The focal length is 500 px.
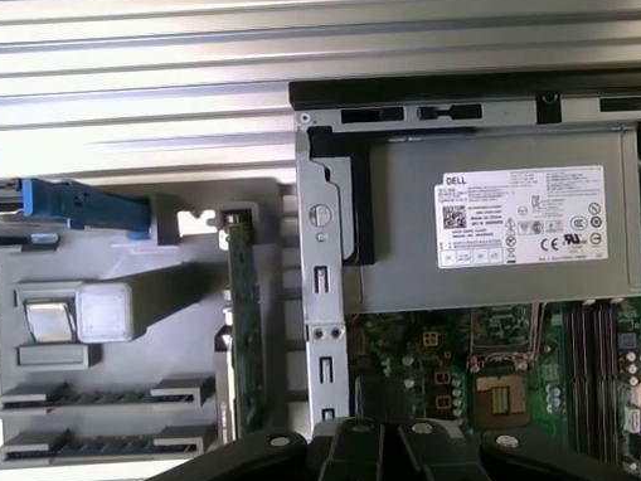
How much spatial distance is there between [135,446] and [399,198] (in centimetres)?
28.5

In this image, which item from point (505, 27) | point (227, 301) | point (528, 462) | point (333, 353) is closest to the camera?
point (528, 462)

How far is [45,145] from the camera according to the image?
1.281ft

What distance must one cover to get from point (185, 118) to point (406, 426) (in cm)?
32.3

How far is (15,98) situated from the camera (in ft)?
1.284

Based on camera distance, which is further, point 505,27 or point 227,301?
point 505,27

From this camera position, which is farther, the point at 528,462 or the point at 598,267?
the point at 598,267

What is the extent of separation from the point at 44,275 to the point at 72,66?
161 mm

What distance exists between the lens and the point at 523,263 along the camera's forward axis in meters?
0.221

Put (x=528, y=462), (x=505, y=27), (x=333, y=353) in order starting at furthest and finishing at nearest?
(x=505, y=27), (x=333, y=353), (x=528, y=462)

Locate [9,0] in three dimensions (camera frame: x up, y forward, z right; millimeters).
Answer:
(184, 390, -239)

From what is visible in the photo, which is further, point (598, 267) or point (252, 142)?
point (252, 142)

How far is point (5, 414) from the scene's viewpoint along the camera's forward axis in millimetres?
364

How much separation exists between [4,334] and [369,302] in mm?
311

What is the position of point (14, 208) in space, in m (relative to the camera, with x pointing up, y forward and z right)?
(0.015, 0.231, -0.139)

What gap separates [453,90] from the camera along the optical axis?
21.1 centimetres

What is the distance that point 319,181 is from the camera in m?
0.209

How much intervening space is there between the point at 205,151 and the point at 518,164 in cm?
24.3

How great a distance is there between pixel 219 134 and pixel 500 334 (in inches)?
10.25

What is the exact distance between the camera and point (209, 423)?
38.2cm

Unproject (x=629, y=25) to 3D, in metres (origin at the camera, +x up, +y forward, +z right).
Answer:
(0.164, 0.364, 0.236)

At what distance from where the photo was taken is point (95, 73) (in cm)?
38.8

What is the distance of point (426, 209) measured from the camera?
8.76 inches
